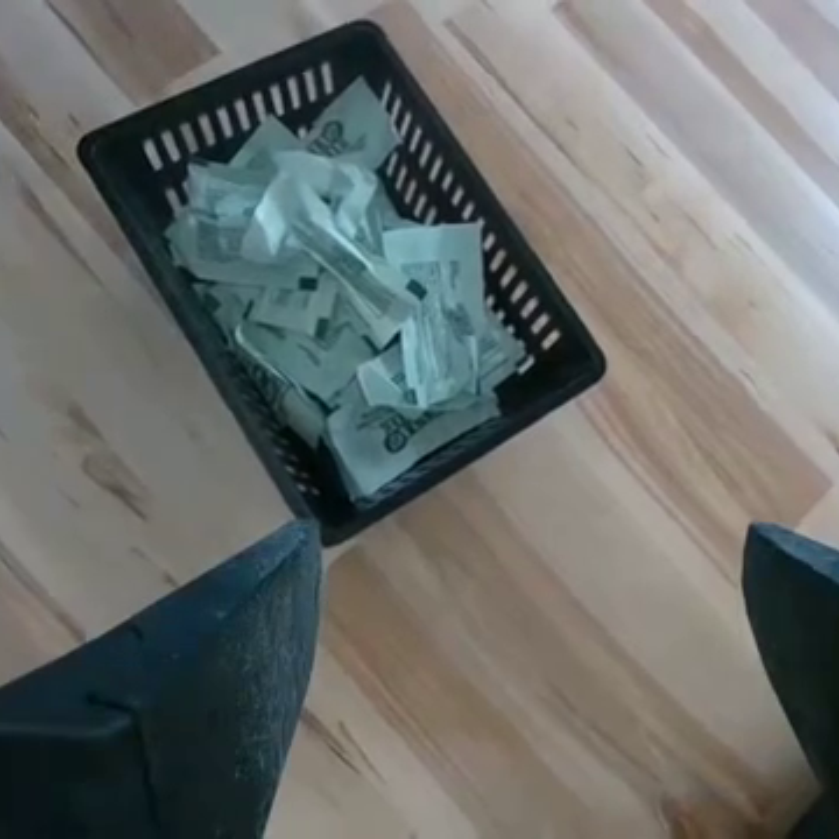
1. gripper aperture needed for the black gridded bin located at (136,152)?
11.3 cm
